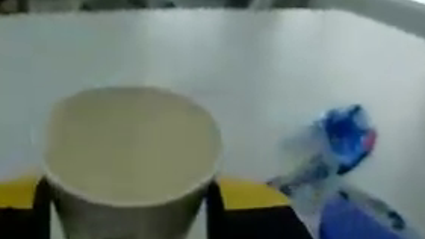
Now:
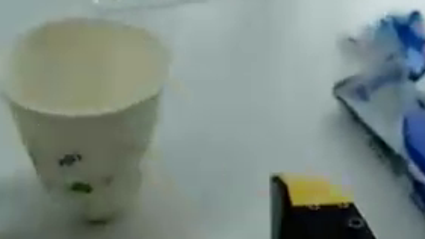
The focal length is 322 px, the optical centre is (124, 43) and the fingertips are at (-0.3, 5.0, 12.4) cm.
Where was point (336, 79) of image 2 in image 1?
[270, 176]
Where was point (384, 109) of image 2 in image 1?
[305, 204]
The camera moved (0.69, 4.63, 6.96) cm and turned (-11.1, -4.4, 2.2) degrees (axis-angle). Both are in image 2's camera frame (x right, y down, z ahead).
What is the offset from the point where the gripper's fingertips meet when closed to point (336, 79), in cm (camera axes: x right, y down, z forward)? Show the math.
Match in image 1: (270, 176)
Lens distortion: too large to triangulate
Depth by eye ≈ 23.8 cm
Right of the camera ≈ 18.6 cm
Down from the camera ≈ 3.2 cm
Offset = (right, down, depth) - fingertips = (18.6, 3.2, 23.8) - (-0.3, 5.0, 12.4) = (18.9, -1.8, 11.4) cm
If I closed now, would that point be between the fingertips? no
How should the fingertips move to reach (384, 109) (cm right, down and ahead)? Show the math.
Match in image 1: (305, 204)
Lens distortion: too large to triangulate
Depth by eye ≈ 18.1 cm
Right of the camera ≈ 19.7 cm
Down from the camera ≈ 5.0 cm
Offset = (right, down, depth) - fingertips = (19.7, 5.0, 18.1) - (-0.3, 5.0, 12.4) = (20.0, 0.0, 5.7) cm
If I closed now, would that point be between the fingertips? no
